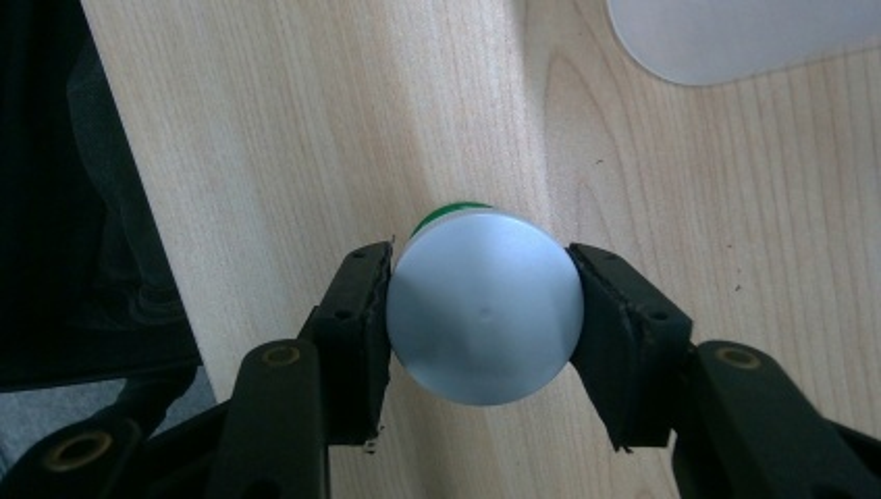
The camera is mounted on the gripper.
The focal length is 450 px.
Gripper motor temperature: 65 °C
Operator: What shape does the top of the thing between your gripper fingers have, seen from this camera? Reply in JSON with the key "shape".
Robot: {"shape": "circle"}
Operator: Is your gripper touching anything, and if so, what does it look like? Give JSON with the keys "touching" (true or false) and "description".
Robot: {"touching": true, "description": "a container with a pale grey lid and a bit of green showing at its side"}
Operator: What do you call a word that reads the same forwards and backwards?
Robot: A palindrome
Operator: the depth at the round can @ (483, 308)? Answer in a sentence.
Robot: The depth is 8.6cm.
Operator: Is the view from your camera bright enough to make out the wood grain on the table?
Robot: Yes, the grain is clearly visible.
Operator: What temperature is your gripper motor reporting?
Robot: 65 °C
